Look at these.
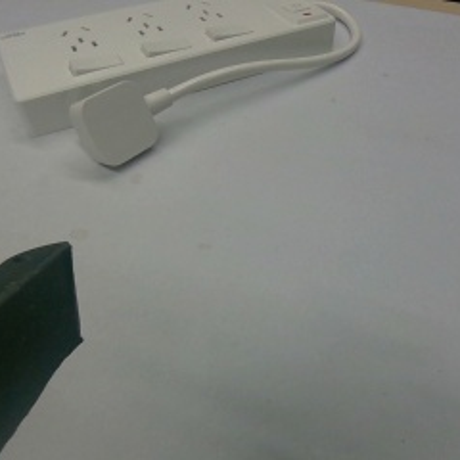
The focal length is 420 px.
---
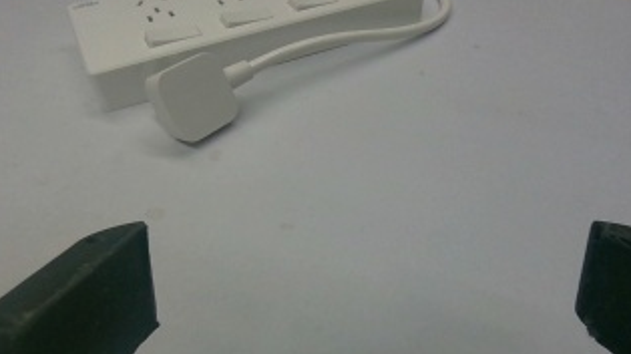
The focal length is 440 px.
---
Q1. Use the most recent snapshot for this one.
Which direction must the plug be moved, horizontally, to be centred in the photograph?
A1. right

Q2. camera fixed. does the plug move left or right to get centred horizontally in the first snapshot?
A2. right

